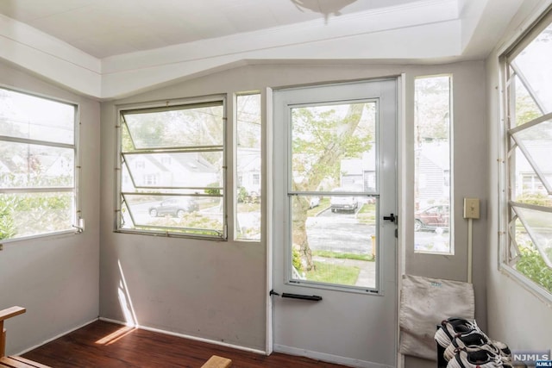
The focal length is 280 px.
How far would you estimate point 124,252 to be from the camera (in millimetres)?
2896

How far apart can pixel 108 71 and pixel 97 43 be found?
1.22 ft

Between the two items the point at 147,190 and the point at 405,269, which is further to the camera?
the point at 147,190

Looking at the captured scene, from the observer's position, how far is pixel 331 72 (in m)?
2.22

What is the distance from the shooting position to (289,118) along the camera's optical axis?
2.37m

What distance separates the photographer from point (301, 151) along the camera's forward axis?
235 cm

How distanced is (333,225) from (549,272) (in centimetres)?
126

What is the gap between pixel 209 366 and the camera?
1.13 metres

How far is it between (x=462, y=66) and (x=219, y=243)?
7.59 feet

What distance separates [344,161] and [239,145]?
0.94 m

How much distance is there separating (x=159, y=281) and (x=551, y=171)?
295 centimetres

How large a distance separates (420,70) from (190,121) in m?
2.00

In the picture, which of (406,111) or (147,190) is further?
(147,190)

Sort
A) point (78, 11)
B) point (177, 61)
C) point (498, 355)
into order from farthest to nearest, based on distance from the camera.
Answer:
1. point (177, 61)
2. point (78, 11)
3. point (498, 355)

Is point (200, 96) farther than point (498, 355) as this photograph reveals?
Yes

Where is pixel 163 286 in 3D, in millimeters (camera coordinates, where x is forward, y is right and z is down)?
(2727, -1084, 988)

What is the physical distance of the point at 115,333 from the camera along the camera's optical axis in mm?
2703

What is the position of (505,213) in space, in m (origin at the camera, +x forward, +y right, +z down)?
(1.68, 1.36, 0.17)

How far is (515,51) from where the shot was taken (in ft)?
5.11

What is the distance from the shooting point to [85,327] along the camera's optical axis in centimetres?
281

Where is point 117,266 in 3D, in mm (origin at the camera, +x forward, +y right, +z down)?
(2924, -1634, 855)

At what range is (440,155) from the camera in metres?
2.02

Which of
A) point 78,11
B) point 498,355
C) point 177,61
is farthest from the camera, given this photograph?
point 177,61
